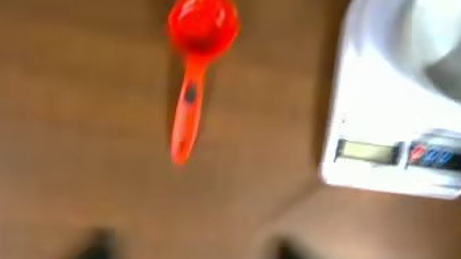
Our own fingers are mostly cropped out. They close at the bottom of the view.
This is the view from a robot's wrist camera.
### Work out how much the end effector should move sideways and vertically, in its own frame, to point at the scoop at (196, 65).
left by 0.4 cm, down by 7.3 cm

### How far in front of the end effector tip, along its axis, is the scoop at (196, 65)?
31.1 cm

